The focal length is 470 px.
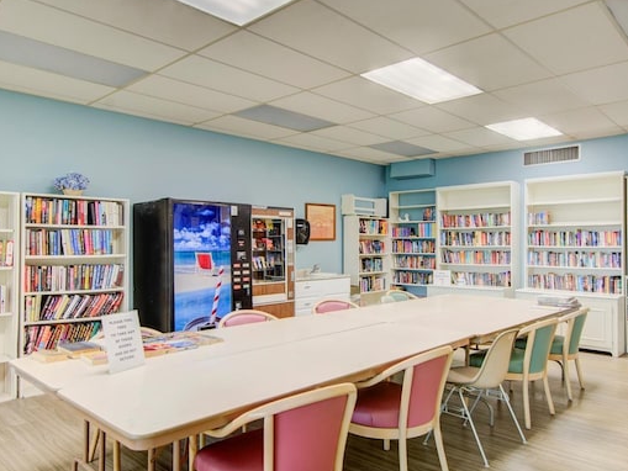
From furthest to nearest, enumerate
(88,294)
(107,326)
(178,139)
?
1. (178,139)
2. (88,294)
3. (107,326)

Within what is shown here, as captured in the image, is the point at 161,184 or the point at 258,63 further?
the point at 161,184

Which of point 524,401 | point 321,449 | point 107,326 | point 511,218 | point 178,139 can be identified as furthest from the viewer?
point 511,218

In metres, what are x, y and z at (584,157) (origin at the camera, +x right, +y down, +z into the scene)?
(3.74, -1.09, 6.58)

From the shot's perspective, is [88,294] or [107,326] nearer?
[107,326]

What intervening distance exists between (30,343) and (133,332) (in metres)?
2.53

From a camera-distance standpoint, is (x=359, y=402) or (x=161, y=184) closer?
(x=359, y=402)

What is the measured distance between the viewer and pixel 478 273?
7623 mm

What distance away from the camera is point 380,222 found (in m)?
8.19

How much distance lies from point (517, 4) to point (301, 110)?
8.47 feet

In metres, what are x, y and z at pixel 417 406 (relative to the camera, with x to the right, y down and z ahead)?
(0.54, 0.89, 2.50)

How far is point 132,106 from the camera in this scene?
484 centimetres

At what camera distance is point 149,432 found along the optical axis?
1.57 meters

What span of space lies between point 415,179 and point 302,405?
7106 mm

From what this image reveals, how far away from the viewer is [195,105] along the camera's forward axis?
480 centimetres

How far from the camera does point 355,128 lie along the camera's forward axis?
5830mm

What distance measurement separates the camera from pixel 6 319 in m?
4.30

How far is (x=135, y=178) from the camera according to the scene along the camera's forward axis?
5206mm

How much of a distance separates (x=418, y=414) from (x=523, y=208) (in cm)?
535

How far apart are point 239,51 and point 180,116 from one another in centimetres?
200

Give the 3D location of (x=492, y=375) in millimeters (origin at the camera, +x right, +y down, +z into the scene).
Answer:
(1185, 927, 3161)

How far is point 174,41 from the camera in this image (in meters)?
3.28

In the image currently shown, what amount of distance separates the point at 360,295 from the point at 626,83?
4652 mm
